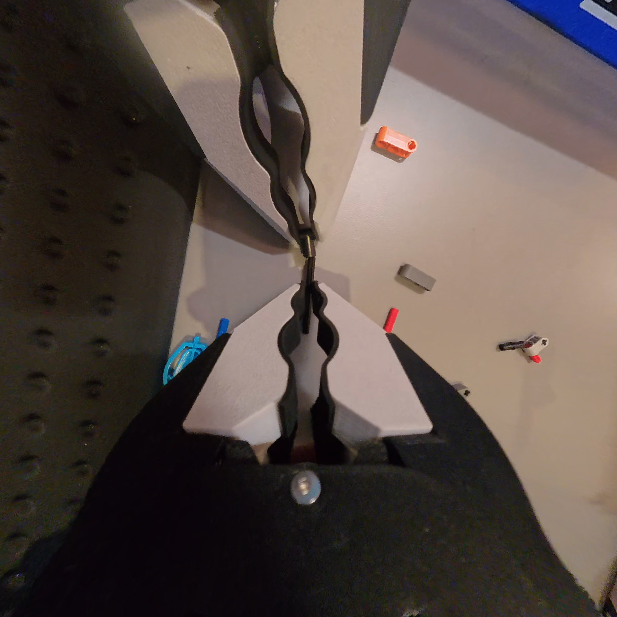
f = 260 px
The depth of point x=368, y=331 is 3.8 in.
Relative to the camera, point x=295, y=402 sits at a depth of 3.0 in.
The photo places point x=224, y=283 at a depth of 5.9 in.
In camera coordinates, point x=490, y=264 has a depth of 6.9 in.
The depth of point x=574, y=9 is 5.7 in.
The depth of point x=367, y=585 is 1.5 in.
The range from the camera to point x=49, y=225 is 4.6 in.
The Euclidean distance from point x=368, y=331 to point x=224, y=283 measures 3.7 in.
